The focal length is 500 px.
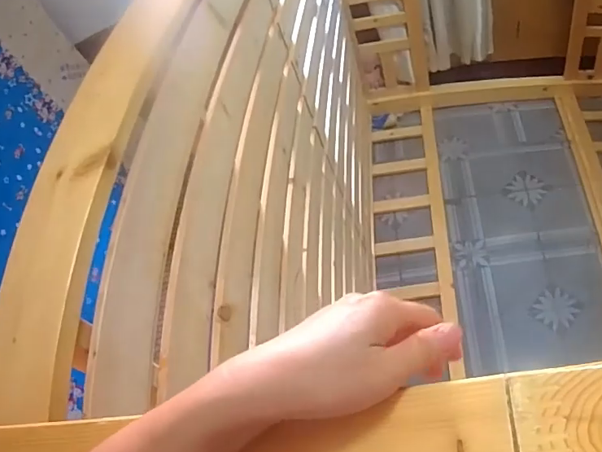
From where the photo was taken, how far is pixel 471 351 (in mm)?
1759

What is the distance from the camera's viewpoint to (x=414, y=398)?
251mm

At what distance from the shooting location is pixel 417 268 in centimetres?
201.4

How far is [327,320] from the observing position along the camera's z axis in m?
0.265

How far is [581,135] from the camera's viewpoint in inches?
83.33

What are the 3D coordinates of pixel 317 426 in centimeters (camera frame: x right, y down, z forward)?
(0.6, 10.7, 26.0)

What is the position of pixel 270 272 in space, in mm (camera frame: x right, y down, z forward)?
(-58, 84, 938)

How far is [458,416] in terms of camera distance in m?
0.238

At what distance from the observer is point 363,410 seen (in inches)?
9.92

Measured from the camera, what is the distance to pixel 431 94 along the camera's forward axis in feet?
7.969

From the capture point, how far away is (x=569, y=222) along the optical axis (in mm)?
1887
